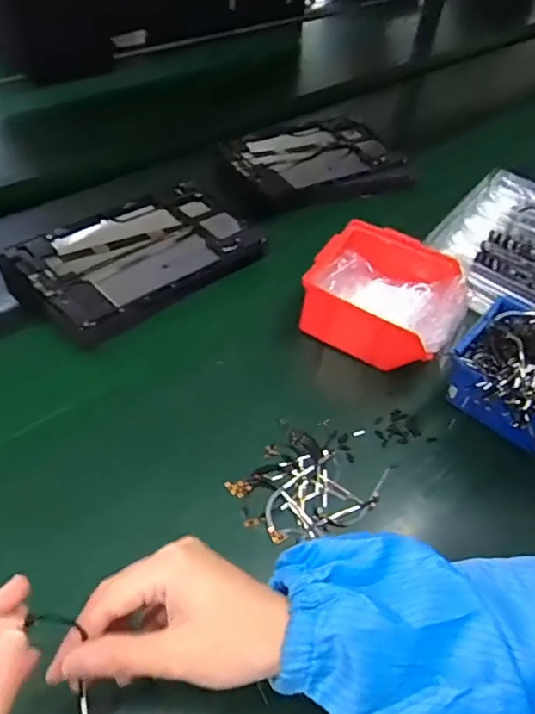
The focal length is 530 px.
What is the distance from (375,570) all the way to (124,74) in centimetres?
98.0

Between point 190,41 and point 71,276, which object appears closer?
point 71,276

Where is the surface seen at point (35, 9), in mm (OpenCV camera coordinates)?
(-344, -514, 803)

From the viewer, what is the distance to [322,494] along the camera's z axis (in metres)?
0.42

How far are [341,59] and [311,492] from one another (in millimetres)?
1848

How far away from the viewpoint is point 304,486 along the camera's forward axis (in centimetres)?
41.8

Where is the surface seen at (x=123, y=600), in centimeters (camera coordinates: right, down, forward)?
(-7.1, 12.0, 25.9)

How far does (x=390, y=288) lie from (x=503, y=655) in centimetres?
35.6

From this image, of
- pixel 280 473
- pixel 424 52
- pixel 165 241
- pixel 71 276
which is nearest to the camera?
pixel 280 473

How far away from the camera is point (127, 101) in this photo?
39.66 inches

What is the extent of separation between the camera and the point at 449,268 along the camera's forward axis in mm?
525

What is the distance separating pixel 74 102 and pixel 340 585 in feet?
3.10

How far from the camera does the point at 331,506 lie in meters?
0.41

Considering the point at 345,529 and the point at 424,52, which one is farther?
the point at 424,52

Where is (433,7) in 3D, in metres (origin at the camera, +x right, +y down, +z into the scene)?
(0.400, -0.845, 1.318)

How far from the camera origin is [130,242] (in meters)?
0.57

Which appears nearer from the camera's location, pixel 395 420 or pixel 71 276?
pixel 395 420

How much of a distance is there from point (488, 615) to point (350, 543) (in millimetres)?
80

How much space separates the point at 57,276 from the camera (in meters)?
0.52

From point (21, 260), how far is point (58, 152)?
53.6 centimetres

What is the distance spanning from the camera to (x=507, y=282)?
0.54m

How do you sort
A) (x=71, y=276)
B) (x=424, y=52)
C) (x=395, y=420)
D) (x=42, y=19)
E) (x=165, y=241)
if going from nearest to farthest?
(x=395, y=420) → (x=71, y=276) → (x=165, y=241) → (x=42, y=19) → (x=424, y=52)

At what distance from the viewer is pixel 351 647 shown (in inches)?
9.97
